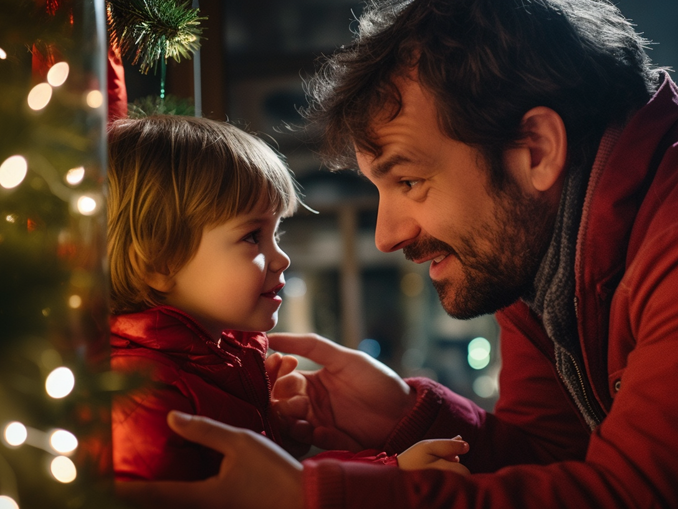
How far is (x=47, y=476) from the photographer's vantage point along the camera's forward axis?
0.59 meters

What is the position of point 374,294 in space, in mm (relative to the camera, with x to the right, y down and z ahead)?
(228, 254, 4025)

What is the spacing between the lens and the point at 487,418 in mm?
1197

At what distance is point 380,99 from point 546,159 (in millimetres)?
303

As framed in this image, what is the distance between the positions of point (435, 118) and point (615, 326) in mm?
446

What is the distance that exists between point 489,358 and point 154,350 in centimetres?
314

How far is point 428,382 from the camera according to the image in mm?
1166

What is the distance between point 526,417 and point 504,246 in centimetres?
37

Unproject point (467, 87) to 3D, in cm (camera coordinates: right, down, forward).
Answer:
(22, -28, 107)

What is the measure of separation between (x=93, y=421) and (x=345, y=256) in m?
3.21

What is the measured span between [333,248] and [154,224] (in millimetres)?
2926

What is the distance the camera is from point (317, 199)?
3795 millimetres

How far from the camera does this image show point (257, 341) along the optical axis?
3.73 ft

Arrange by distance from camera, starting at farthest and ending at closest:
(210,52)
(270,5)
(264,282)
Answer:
(270,5), (210,52), (264,282)

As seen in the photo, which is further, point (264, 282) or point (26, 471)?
point (264, 282)

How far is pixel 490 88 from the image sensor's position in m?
1.08

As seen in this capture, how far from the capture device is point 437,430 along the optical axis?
1.11m

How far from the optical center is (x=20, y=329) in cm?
57

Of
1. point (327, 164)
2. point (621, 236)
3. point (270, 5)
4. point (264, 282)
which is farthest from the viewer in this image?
point (270, 5)

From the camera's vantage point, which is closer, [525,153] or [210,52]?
[525,153]

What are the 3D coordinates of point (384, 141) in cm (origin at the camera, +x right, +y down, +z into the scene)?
(8, -19, 109)

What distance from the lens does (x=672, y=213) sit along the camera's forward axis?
0.78m

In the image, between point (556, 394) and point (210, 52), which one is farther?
point (210, 52)
